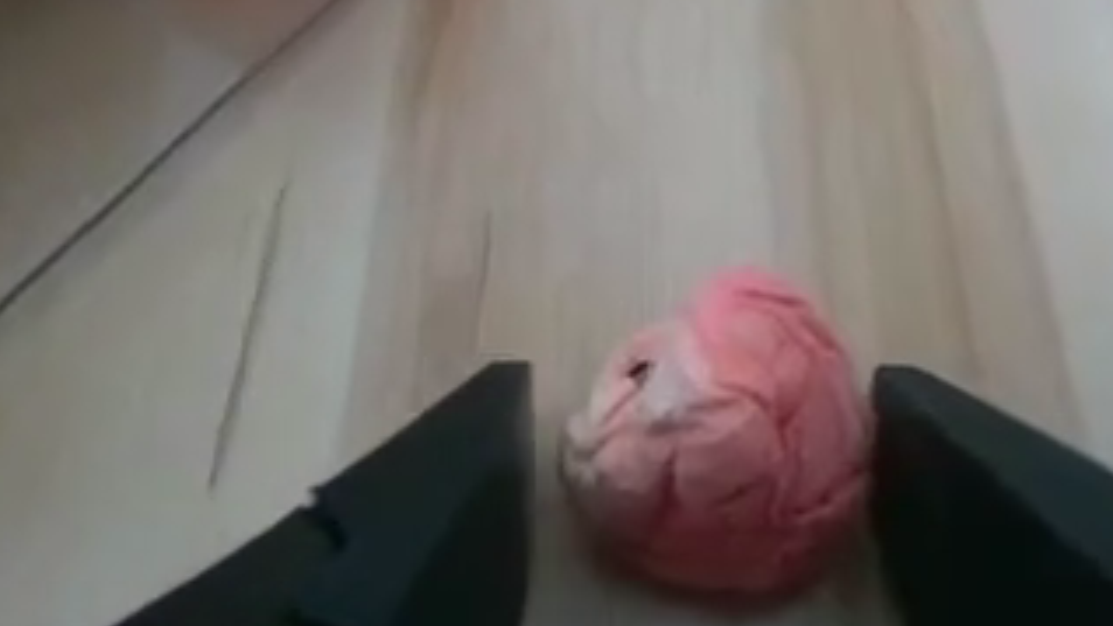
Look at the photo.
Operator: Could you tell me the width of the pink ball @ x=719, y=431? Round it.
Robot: 3 cm
